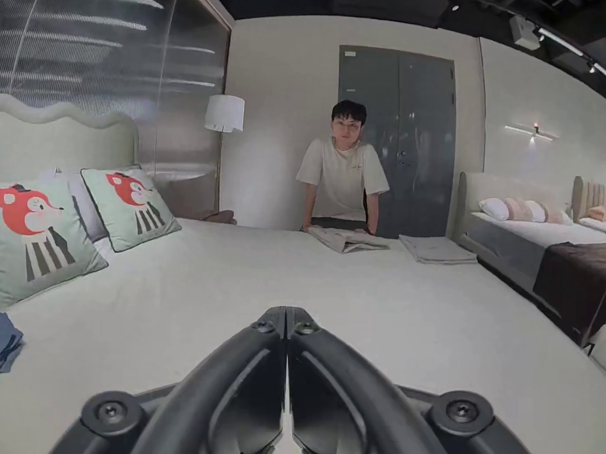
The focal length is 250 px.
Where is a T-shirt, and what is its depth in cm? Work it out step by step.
Position in the image: (341, 175)
Edge pixels: (297, 174), (387, 183)
Apparent size = √((387 − 297)² + (183 − 174)²) = 90 px
Physical size ≈ 53.0 cm
Depth = focal length × physical size / apparent size = 250 × 53.0 / 90 = 147.2 cm
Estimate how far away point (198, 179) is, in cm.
244.8
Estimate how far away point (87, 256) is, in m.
0.606
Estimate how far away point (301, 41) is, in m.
2.588
